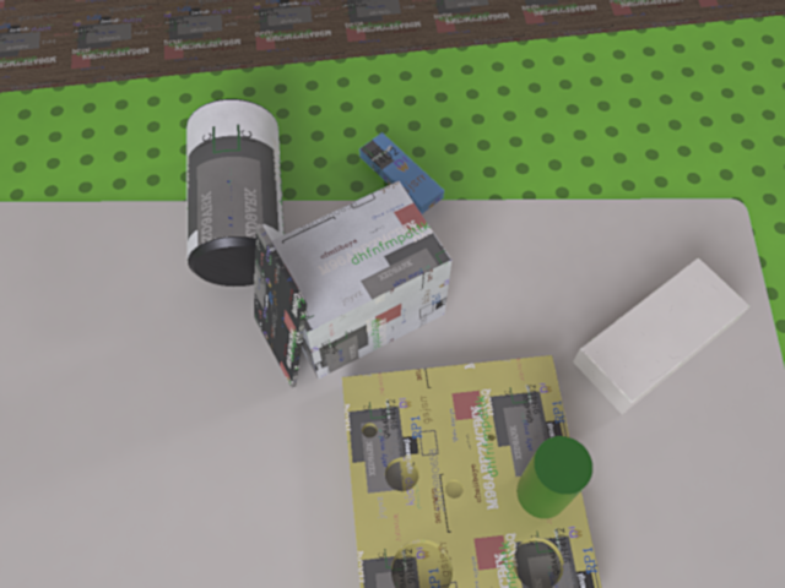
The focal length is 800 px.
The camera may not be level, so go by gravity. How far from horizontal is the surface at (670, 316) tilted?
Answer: 0 degrees
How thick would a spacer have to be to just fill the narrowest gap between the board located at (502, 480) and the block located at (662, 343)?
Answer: 1.7 cm
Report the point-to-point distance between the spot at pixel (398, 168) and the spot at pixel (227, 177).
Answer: 13.4 cm
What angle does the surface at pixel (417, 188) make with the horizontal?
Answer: 0 degrees
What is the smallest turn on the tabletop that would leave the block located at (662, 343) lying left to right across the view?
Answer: 38 degrees
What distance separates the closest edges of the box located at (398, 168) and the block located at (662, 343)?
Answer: 15.6 cm
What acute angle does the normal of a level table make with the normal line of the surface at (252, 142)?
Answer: 32 degrees
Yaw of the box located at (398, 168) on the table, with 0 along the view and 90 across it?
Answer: 41 degrees
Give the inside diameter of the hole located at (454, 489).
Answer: 1.1 cm
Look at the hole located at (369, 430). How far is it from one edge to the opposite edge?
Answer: 1.0 cm
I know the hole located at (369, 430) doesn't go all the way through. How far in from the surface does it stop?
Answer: 0.7 cm
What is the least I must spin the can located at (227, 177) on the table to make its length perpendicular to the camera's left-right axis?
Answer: 6 degrees
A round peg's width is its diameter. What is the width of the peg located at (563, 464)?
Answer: 3.2 cm
